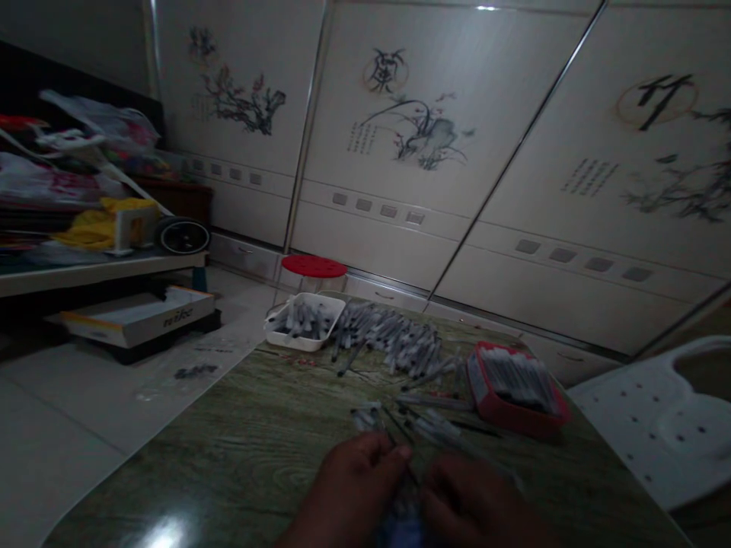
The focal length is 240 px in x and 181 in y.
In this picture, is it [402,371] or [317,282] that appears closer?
[402,371]

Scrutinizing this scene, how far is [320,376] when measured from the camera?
43.0cm

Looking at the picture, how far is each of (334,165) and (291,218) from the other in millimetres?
473

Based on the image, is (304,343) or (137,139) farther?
(137,139)

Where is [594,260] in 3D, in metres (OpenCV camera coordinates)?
(1.012, -0.078, 1.025)

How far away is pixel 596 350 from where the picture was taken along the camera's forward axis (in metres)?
1.179

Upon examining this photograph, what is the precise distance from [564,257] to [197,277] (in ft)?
5.728

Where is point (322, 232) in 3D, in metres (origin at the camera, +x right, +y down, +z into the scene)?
(-0.259, -0.330, 1.493)

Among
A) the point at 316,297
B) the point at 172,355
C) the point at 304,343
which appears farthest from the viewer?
the point at 172,355

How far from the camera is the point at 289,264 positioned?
1.180 meters

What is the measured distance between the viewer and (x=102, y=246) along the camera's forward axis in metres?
0.945

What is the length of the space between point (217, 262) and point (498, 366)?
2127 millimetres

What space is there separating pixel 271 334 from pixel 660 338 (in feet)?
5.916

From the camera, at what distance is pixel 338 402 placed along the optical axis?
38.0cm

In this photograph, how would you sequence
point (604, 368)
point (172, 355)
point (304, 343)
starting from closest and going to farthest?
point (304, 343) < point (172, 355) < point (604, 368)

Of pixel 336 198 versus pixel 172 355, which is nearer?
pixel 172 355

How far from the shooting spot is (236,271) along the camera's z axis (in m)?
1.924

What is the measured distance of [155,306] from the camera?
1.202m

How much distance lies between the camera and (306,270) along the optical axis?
1141 millimetres

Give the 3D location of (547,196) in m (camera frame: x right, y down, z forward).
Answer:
(0.752, -0.424, 0.984)

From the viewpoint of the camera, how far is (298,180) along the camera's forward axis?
1400mm

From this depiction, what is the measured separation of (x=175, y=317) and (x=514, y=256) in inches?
58.87

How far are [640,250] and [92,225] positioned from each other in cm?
216.2
